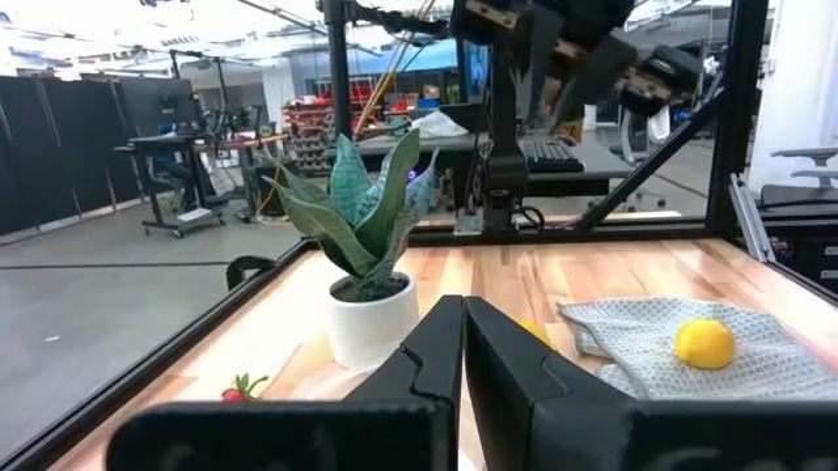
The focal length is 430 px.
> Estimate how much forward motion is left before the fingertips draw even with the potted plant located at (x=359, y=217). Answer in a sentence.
Along the gripper's pointing direction, the potted plant located at (x=359, y=217) lies ahead of the fingertips by 29.2cm.
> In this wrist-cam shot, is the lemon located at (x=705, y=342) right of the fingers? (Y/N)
Y
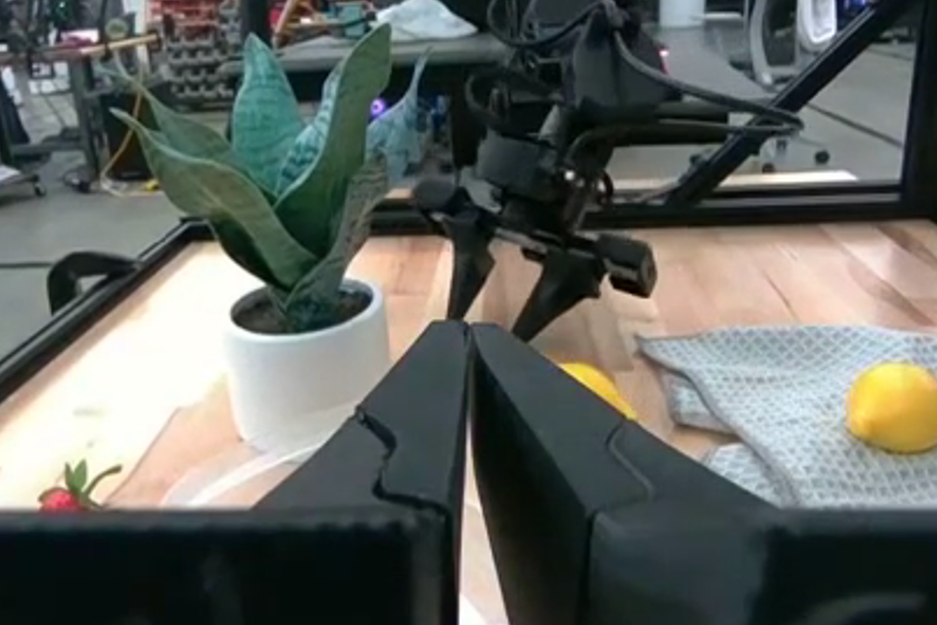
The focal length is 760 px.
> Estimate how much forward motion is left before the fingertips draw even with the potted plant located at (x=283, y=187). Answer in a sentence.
Along the gripper's pointing direction, the potted plant located at (x=283, y=187) lies ahead of the fingertips by 29.1cm.
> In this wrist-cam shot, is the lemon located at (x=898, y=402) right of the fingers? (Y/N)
Y
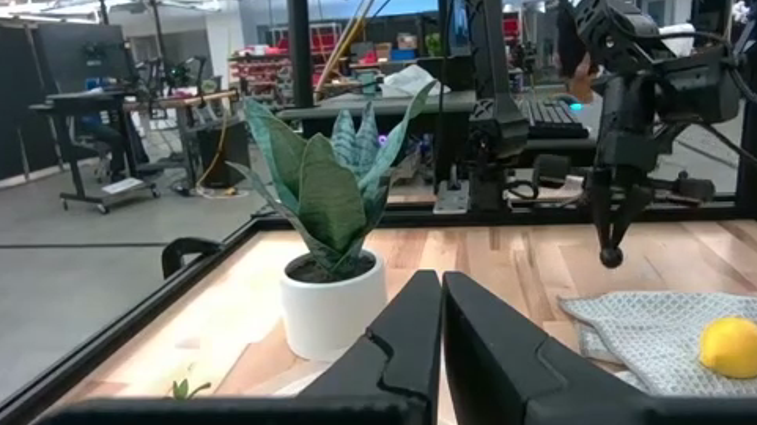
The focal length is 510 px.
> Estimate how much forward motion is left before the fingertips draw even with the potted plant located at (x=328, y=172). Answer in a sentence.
Along the gripper's pointing direction, the potted plant located at (x=328, y=172) lies ahead of the fingertips by 27.7cm.
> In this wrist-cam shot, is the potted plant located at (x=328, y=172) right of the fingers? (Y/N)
N
